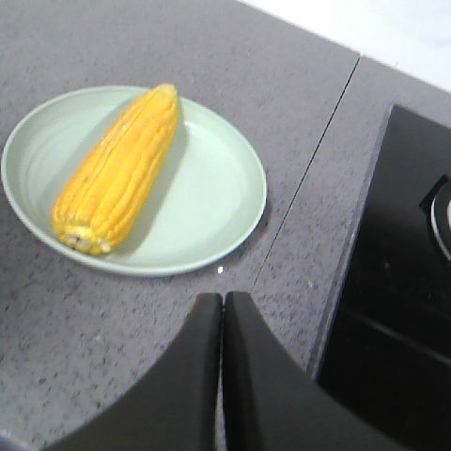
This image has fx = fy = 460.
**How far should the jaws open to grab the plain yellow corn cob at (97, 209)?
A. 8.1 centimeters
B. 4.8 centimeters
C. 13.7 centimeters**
B.

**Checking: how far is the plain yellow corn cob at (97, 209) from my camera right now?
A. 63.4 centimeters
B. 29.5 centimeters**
B.

